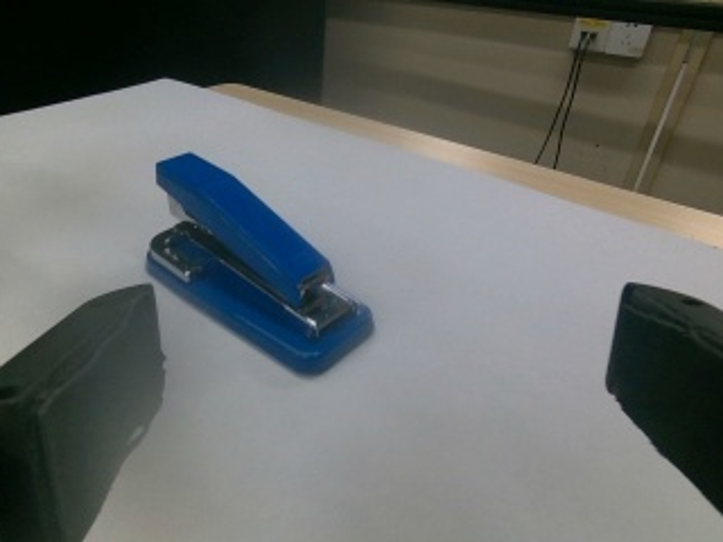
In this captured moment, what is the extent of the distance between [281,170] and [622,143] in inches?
48.56

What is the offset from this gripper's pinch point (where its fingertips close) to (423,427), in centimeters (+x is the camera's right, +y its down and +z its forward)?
(2.0, 5.6, 8.2)

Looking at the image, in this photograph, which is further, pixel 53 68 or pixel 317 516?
pixel 53 68

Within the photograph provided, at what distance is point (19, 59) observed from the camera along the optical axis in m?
0.72

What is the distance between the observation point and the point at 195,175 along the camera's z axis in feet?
0.80

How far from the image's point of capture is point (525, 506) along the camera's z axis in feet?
0.56

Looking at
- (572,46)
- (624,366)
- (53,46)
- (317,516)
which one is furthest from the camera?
(572,46)

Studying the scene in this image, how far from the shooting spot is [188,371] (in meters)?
0.21

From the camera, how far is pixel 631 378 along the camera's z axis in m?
0.08

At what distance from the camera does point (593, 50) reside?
1.26 m

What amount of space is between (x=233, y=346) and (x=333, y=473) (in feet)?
0.26

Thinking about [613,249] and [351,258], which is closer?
[351,258]

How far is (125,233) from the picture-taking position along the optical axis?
30.4 cm

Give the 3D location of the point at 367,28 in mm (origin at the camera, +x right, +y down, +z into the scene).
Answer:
(16, -767, 1546)

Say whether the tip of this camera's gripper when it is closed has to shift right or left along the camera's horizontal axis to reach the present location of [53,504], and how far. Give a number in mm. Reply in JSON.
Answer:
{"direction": "left", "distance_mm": 39}

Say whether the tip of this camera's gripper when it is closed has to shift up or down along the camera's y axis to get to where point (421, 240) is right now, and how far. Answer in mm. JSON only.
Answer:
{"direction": "up", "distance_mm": 26}

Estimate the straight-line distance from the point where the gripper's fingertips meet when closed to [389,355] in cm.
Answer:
11.9

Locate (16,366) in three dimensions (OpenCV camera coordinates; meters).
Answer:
(-0.043, 0.012, 0.059)

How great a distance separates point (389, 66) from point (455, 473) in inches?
61.81

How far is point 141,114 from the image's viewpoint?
0.49 metres

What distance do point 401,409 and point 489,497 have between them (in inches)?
1.82

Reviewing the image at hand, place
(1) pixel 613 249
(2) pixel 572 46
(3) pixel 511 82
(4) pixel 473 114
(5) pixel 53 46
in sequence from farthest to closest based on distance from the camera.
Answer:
1. (4) pixel 473 114
2. (3) pixel 511 82
3. (2) pixel 572 46
4. (5) pixel 53 46
5. (1) pixel 613 249

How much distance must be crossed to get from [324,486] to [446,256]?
0.542 ft

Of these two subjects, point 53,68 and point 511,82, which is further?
point 511,82

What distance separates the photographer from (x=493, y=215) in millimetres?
342

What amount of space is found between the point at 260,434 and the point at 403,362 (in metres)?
0.07

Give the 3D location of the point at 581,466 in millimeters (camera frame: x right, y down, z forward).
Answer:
(81, 72, 185)
